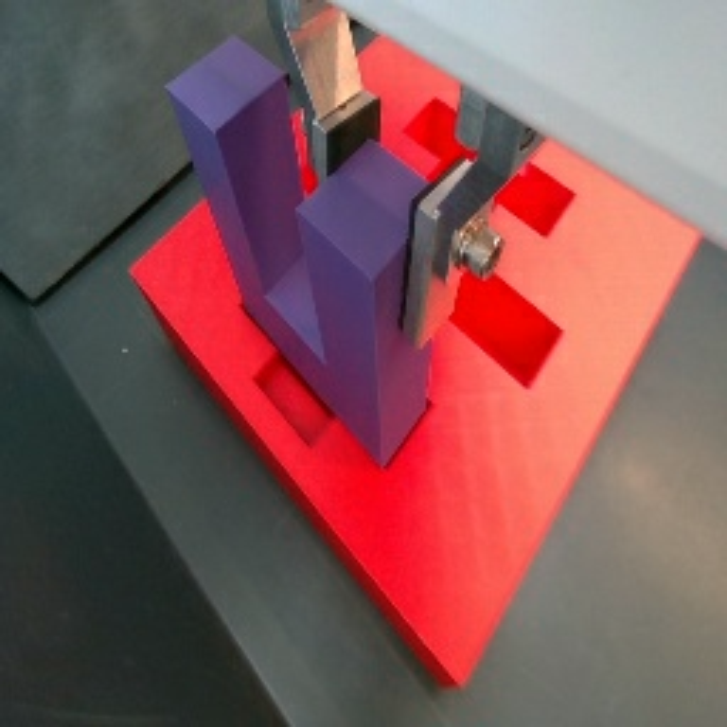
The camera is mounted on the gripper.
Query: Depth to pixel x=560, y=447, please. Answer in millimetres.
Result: That's 199mm.
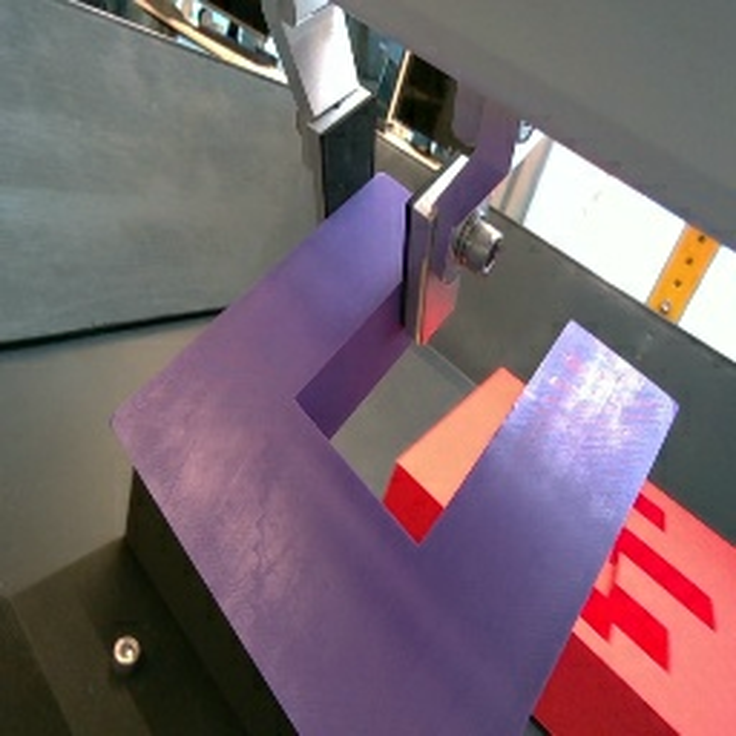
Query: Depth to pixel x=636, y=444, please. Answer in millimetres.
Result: That's 104mm.
